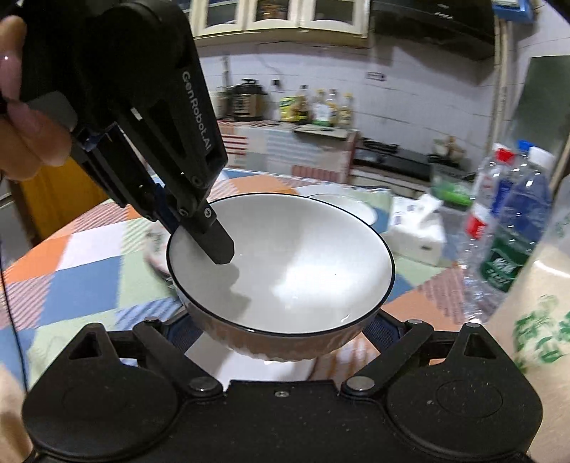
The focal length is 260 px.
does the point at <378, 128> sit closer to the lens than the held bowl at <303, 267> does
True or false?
False
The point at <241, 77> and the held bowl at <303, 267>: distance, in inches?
73.3 in
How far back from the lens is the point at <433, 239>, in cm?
35.3 cm
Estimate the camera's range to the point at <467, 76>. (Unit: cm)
110.1 cm
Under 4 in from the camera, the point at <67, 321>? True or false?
False
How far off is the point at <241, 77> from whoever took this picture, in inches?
61.8 in
